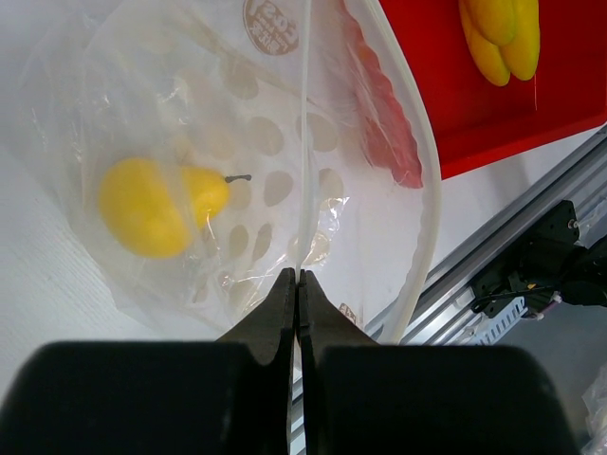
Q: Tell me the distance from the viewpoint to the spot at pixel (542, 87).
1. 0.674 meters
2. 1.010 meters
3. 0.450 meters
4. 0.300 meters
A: 3
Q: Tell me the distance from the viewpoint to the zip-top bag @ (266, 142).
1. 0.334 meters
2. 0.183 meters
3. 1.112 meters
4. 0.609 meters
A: 1
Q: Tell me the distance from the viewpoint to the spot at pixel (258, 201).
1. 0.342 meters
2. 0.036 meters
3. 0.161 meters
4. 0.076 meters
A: 1
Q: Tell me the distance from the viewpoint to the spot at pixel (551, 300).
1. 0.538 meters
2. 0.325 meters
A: 1
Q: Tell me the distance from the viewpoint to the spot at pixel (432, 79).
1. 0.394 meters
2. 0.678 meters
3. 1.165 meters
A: 1
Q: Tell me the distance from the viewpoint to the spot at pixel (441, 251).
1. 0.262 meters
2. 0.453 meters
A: 2
